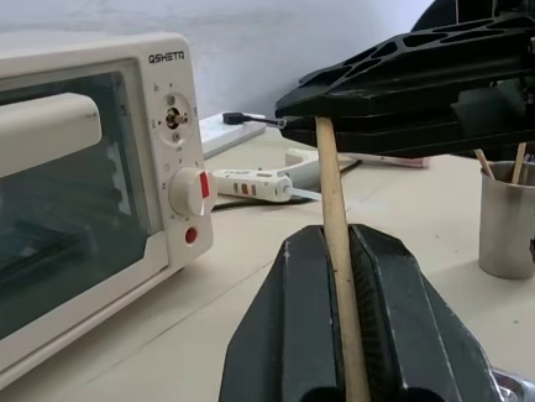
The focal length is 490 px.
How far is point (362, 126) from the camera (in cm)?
12.9
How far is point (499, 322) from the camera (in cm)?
34.7
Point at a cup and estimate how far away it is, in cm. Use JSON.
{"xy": [505, 204], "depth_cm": 37.4}
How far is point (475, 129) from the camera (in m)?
0.127
